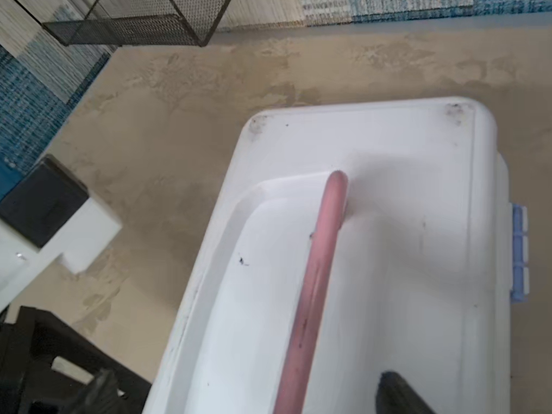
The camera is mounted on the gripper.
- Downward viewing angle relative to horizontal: 53°
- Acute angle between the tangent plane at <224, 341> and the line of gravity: 85°
